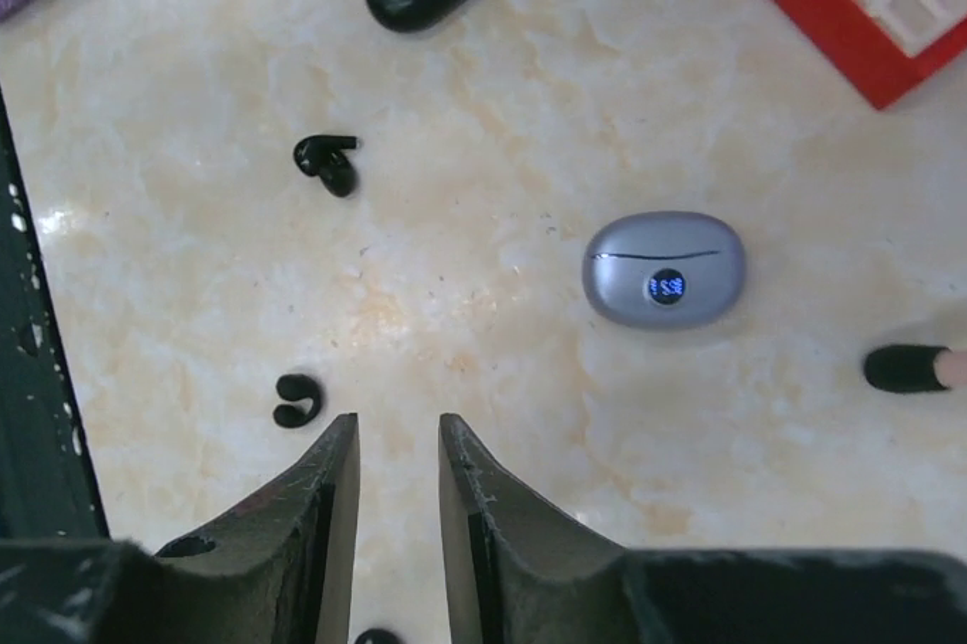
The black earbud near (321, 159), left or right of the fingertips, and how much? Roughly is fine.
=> 41 mm left
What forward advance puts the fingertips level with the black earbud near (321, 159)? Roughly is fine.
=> 174 mm
